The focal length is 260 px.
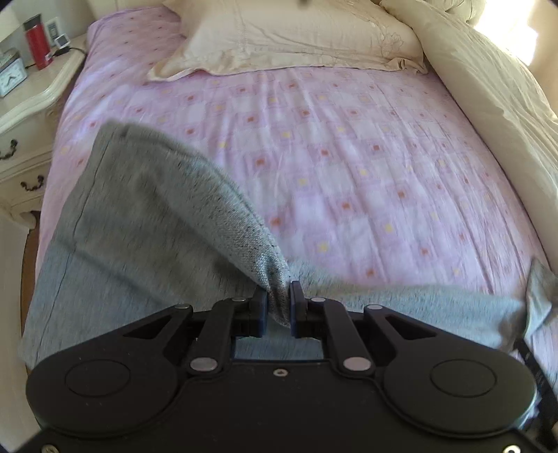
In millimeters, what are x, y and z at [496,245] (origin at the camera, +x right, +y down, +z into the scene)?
(347, 26, 322)

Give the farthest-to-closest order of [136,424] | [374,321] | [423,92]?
[423,92] → [374,321] → [136,424]

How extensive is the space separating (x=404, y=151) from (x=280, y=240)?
0.837ft

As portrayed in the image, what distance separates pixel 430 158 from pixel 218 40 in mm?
429

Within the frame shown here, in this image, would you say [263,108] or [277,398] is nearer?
[277,398]

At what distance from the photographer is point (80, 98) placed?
0.344 metres

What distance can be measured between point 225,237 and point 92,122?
14.73 inches

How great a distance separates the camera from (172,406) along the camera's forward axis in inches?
1.73

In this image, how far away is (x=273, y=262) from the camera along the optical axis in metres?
0.147

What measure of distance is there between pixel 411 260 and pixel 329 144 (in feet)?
0.618

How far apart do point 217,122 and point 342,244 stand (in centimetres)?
23.6

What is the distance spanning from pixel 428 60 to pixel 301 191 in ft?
1.945

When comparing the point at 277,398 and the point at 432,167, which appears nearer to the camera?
the point at 277,398

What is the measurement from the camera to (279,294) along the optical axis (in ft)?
0.453

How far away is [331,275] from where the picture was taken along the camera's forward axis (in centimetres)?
25.7

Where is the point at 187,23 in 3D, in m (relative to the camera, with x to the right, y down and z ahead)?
(-0.201, -0.435, 0.398)

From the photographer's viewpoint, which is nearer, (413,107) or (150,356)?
(150,356)

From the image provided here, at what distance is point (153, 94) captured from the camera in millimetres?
361

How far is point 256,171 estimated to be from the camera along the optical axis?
30.9 centimetres

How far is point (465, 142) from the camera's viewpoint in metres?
0.430

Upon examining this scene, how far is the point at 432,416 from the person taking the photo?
0.038 m

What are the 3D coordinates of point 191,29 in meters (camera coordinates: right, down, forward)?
(-0.174, -0.381, 0.368)

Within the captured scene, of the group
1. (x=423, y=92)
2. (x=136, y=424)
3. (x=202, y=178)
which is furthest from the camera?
(x=423, y=92)
